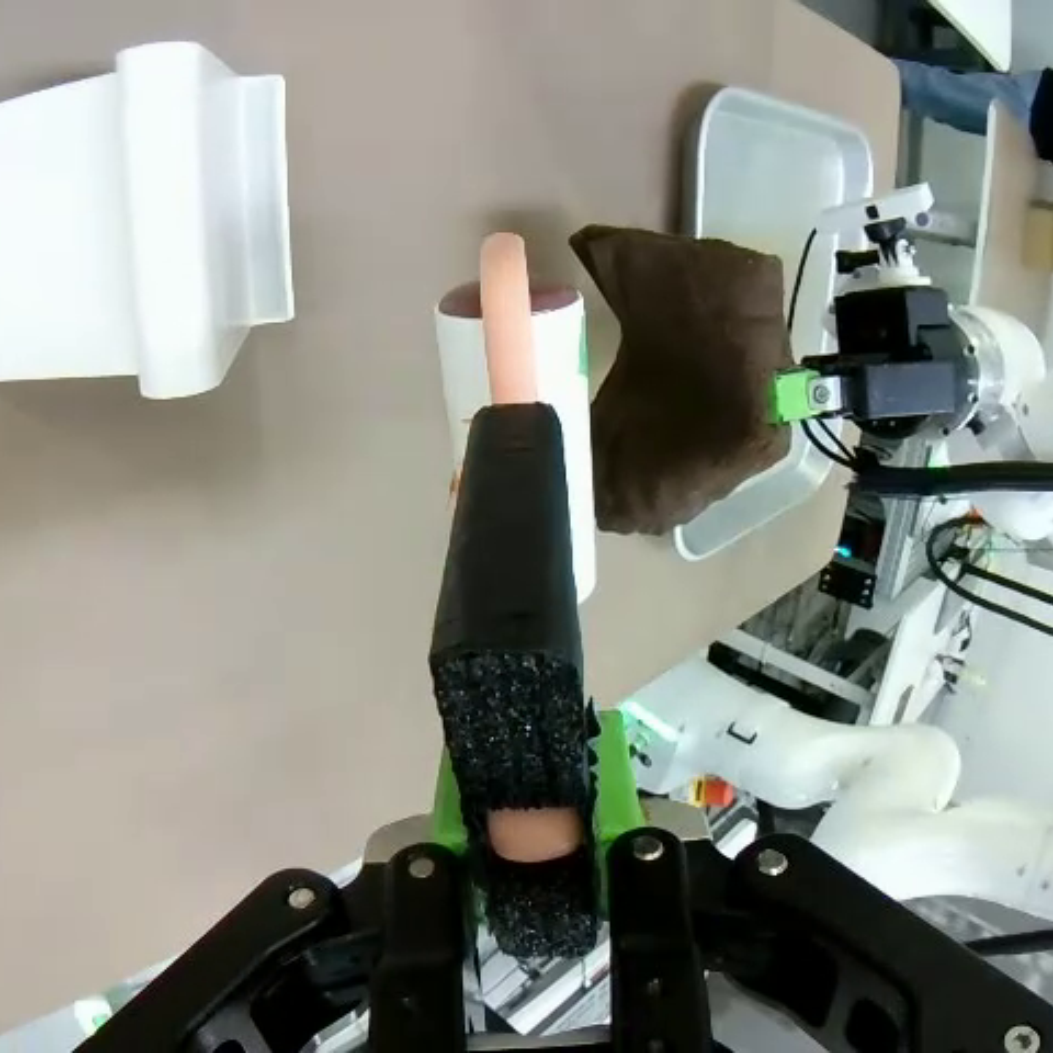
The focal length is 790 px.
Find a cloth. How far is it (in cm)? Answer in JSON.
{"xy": [683, 428], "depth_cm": 36.7}
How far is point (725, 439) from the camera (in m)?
0.364
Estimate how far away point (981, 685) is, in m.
3.111
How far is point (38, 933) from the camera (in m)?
0.340
